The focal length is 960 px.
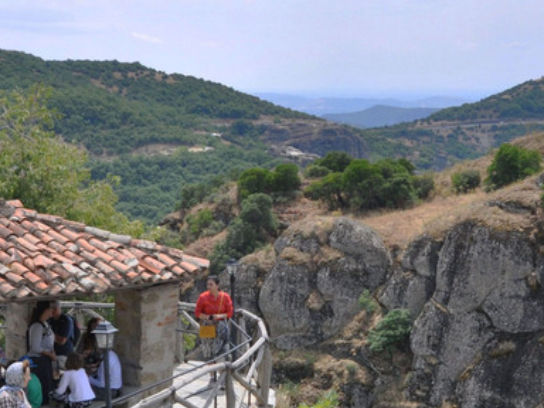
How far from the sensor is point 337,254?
35.0 metres

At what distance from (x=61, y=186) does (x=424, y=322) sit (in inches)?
492

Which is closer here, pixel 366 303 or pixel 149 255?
pixel 149 255

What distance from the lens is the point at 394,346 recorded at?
31945 millimetres

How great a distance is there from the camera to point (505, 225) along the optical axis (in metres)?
30.2

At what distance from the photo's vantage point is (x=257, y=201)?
42.5 m

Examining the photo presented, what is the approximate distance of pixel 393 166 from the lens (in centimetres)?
4539

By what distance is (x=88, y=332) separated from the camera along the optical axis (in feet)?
42.9

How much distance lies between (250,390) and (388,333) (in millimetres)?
19423

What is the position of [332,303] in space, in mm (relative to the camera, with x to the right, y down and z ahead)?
(2194, 3611, 34397)

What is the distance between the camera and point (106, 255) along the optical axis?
12.3 meters

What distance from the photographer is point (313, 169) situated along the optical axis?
52.1 meters

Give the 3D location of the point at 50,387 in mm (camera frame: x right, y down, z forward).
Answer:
(-2772, 2316, 12250)

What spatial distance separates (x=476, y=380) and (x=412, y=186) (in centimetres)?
1520

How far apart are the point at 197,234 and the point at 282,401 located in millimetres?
32444

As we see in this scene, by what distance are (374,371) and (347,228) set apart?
5.90m

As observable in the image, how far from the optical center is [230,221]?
4611cm

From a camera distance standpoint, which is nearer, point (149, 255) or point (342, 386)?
point (149, 255)

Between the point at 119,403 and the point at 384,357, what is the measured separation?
20.8 metres

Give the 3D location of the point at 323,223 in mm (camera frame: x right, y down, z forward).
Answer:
(1995, 740, 36389)
